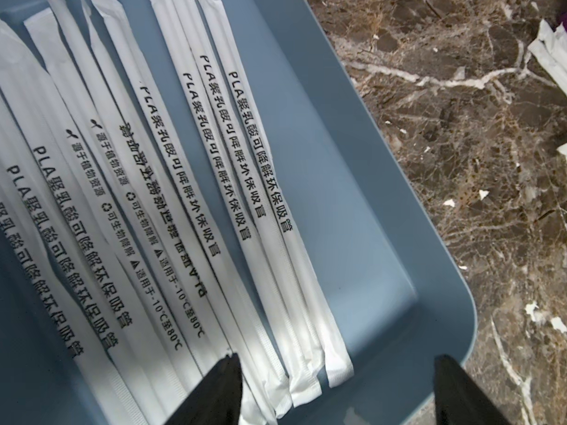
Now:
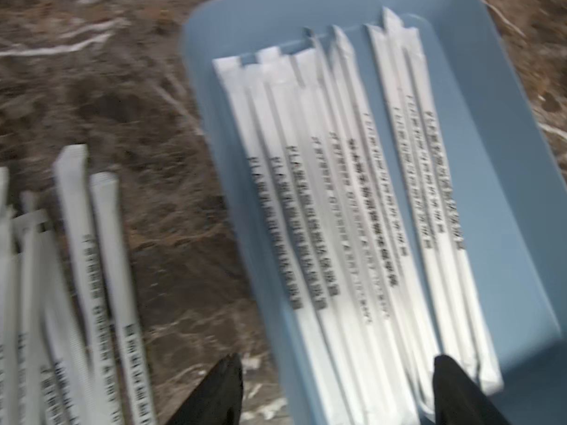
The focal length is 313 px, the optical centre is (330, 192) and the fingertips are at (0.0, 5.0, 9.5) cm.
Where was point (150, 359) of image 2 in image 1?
out of view
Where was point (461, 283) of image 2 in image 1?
[294, 269]
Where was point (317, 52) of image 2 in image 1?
[60, 14]
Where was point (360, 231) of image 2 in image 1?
[151, 238]
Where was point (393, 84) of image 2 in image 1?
[180, 43]
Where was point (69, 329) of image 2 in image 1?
out of view
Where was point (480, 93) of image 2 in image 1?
[290, 40]
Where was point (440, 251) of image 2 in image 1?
[263, 238]
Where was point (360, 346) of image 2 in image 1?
[170, 378]
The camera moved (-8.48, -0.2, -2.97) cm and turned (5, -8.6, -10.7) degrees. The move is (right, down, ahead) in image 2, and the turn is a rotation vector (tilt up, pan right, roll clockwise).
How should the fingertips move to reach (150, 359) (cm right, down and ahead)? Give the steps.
In image 1: out of view, so can't triangulate
Estimated depth ≈ 17.3 cm
Right of the camera ≈ -9.9 cm
Down from the camera ≈ 8.7 cm
Offset = (right, down, depth) − fingertips = (-9.9, 8.7, 17.3) − (0.0, 5.0, 9.5) = (-9.9, 3.7, 7.8) cm
Would closing now pinch that exact spot? no
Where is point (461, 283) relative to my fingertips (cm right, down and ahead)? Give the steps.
In image 1: (294, 269)
Lens distortion: small
Corrected for the turn = (294, 269) rotated by (-5, 8.6, 10.7) degrees = (324, 294)
Parallax in x = 324 − 461 = -137 px
Pixels from centre = 324 − 330 = -6 px
Depth = (focal length × move right − pixels from centre × move ahead) / parallax = (313 × (-8.48) − (-6) × (-2.97)) / (-137) = (-2654.24 − 17.82) / (-137) = -2672.06 / (-137) = 19.5 cm
Right of the camera ≈ 8.2 cm
Down from the camera ≈ 5.3 cm
Offset = (right, down, depth) − fingertips = (8.2, 5.3, 19.5) − (0.0, 5.0, 9.5) = (8.2, 0.3, 10.0) cm
Would closing now pinch that exact spot? no
